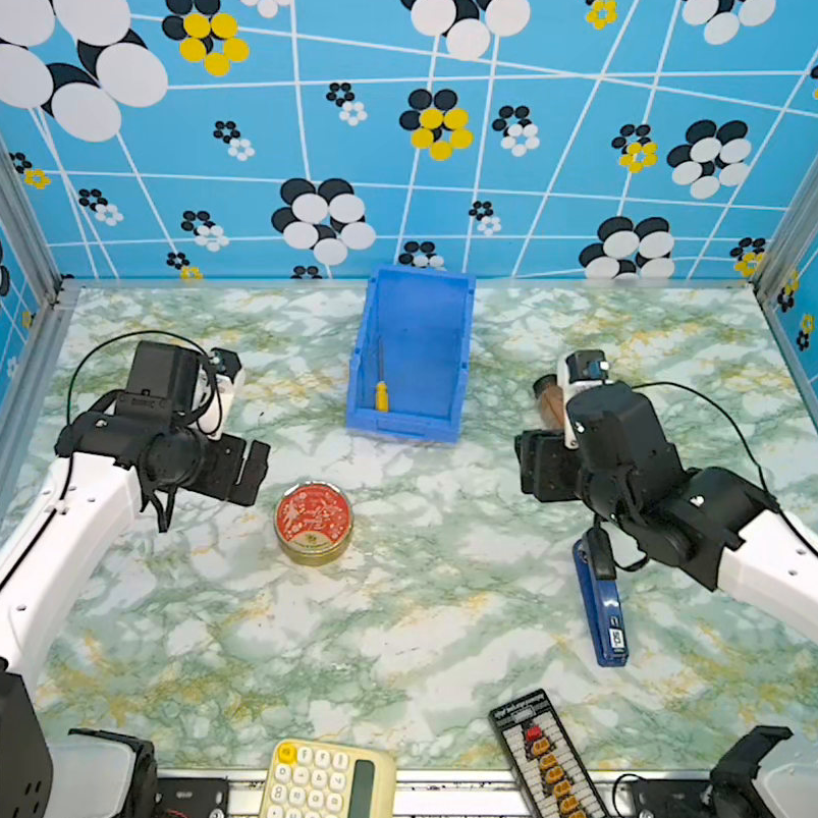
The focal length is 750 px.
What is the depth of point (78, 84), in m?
1.002
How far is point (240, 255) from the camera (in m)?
1.228
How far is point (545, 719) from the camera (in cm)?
79.6
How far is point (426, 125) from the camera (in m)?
1.055
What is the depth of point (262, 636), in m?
0.874
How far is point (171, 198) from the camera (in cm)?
114.8
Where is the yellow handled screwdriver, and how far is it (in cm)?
(383, 396), 106.3 cm
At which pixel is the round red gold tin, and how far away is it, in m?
(314, 521), 0.920 m
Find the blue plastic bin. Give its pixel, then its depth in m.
(415, 342), 1.165 m
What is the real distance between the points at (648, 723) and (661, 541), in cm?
36.3
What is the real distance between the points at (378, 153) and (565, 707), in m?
0.758
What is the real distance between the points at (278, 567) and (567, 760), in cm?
38.2
